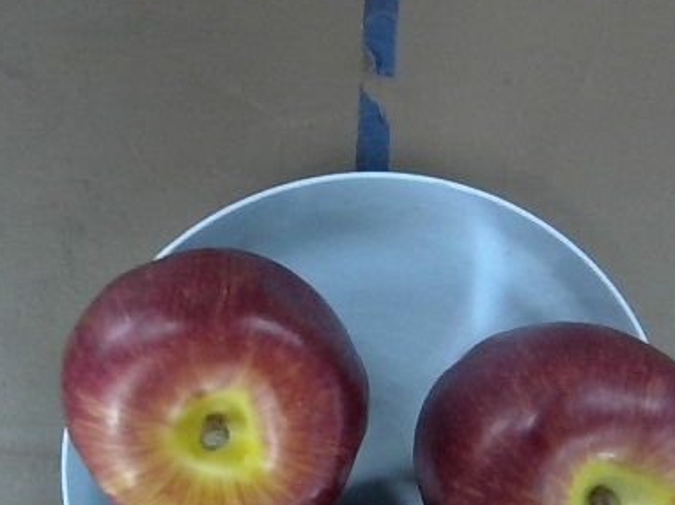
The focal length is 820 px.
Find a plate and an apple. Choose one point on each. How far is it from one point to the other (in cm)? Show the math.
Plate: at (429, 264), depth ≈ 24.8 cm
Apple: at (217, 383), depth ≈ 18.9 cm
Difference in the image plane ≈ 6.6 cm
Depth difference = 24.8 - 18.9 = 5.9 cm
Straight-line distance = √(difference in the image plane² + depth difference²) = √(6.6² + 5.9²) = 8.9 cm
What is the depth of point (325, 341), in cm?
19.5
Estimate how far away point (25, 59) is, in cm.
24.2
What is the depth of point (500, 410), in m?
0.201
